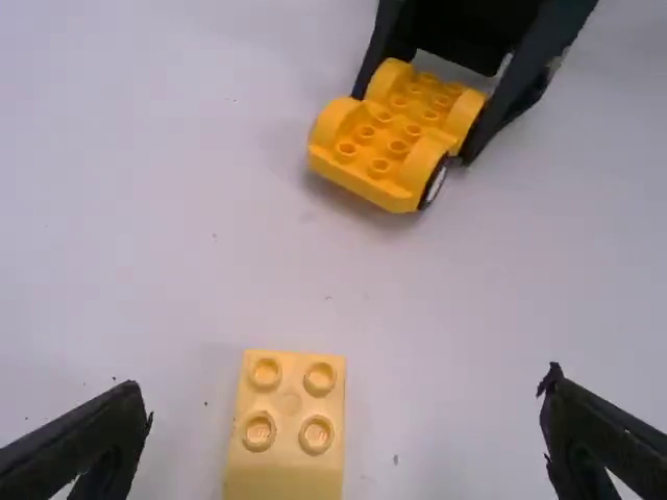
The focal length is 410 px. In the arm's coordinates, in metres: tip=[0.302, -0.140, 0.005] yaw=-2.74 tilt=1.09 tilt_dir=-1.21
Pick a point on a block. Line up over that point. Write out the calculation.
Block: at (283, 482)
Going straight down, the gripper lands at: (337, 428)
Offset right in the picture ≈ -0.015 m
Offset up in the picture ≈ -0.014 m
Picture right, in the arm's axes = (cos(yaw), sin(yaw)) = (cos(-2.74), sin(-2.74)) = (-0.920, -0.391)
Picture up, in the arm's axes = (-sin(yaw), cos(yaw)) = (0.391, -0.920)
Move = offset right · picture right + offset up · picture up = -0.015 · (-0.920, -0.391) + (-0.014) · (0.391, -0.920) = (0.008, 0.019) m
Goal = tip + move = (0.302, -0.140) + (0.008, 0.019) = (0.310, -0.121) m
Length of the move = √(0.008² + 0.019²) = 0.021 m
Already lined up (within 0.02 m)? 0.021 ≥ 0.02, so no
